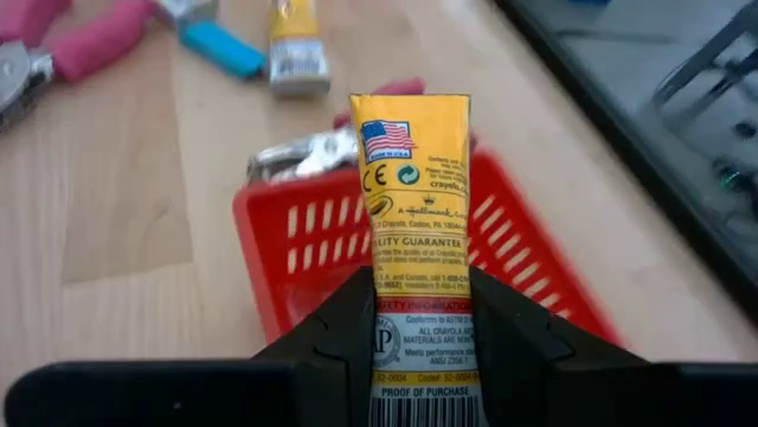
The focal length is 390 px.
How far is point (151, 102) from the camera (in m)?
0.21
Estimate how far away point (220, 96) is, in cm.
22.7
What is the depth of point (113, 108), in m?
0.20
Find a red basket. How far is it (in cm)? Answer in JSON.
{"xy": [303, 229], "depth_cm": 14.9}
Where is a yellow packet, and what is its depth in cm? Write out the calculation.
Position in the image: (411, 128)
Edges: (374, 263), (467, 257)
Size in the image = √((467 - 374)² + (263 - 257)²) = 93 px
Actual size ≈ 2.3 cm
Depth = focal length × actual size / size in the image = 390 × 2.3 / 93 = 9.6 cm
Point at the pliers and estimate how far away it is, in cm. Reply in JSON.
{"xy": [79, 52], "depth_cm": 20.1}
